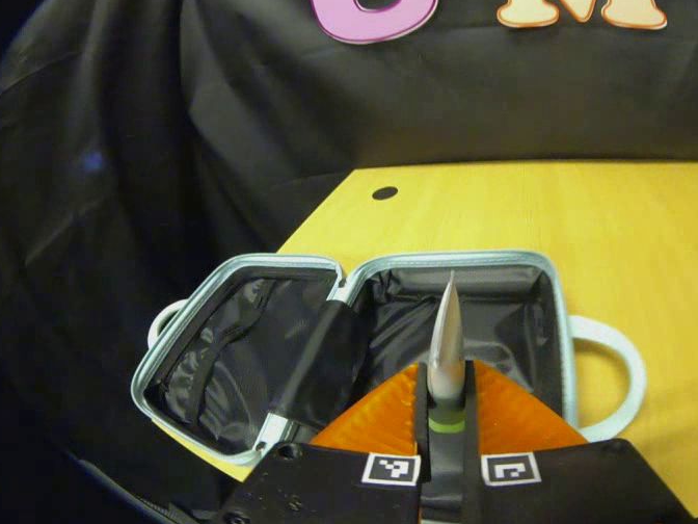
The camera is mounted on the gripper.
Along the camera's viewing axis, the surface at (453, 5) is 0.403 metres out.
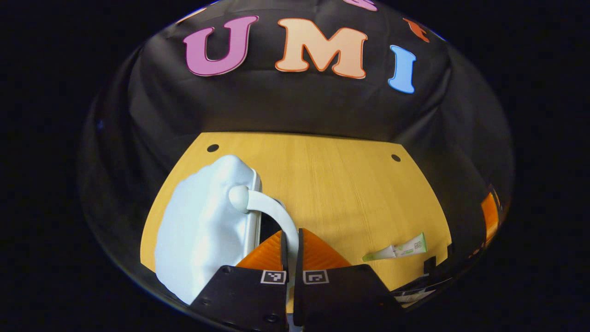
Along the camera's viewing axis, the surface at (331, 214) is 0.395 metres out.
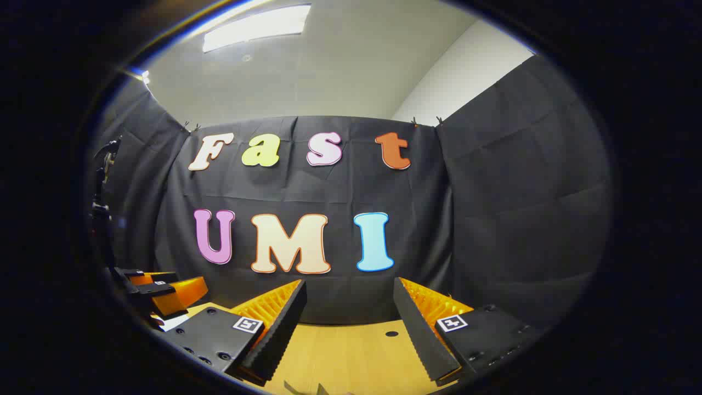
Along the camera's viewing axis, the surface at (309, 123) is 0.966 metres out.
